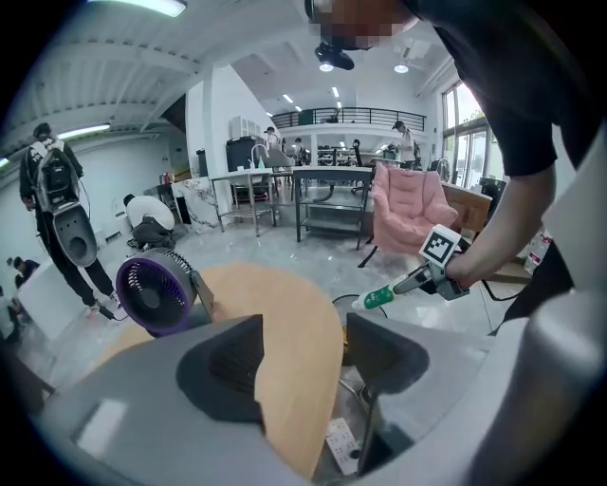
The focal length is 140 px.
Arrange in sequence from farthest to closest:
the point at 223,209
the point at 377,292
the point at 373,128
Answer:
the point at 373,128 → the point at 223,209 → the point at 377,292

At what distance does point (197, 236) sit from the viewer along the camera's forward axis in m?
1.776

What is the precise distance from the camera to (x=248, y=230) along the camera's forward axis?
1917mm

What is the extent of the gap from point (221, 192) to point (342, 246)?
189.5cm

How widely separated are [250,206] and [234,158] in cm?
79.2

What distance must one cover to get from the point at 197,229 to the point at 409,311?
2547mm

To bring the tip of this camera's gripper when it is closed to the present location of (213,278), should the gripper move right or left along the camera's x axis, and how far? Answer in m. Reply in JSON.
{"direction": "left", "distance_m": 0.279}

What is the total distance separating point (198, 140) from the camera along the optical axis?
6.491 feet

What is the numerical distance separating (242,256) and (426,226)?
1576 millimetres

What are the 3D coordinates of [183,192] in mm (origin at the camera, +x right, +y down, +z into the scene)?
(-1644, -715, 1547)

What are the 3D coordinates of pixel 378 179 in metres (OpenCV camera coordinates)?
(0.675, -0.587, 1.147)

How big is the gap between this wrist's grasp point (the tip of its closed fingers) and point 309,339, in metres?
0.177

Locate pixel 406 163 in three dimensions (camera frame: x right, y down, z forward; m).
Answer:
(1.801, -1.429, 2.012)

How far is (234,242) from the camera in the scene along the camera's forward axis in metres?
1.599

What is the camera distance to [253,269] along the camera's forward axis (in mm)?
428

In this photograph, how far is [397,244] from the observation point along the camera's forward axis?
930mm

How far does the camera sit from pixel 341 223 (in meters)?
1.573

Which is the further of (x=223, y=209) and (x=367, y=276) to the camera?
(x=223, y=209)

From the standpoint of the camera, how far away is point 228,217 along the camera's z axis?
2.166 metres

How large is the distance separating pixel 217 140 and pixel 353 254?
2.369 meters

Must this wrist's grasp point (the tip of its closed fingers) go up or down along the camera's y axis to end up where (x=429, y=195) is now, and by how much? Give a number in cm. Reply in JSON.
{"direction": "up", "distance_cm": 49.6}

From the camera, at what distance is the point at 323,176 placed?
117.6 cm

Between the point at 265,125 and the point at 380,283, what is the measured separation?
16.296 feet

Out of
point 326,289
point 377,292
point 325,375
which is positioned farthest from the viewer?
point 326,289

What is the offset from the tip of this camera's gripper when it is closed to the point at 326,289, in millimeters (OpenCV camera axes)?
(145, 257, 836)

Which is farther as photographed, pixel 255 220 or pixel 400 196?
pixel 255 220

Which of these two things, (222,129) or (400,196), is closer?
(400,196)
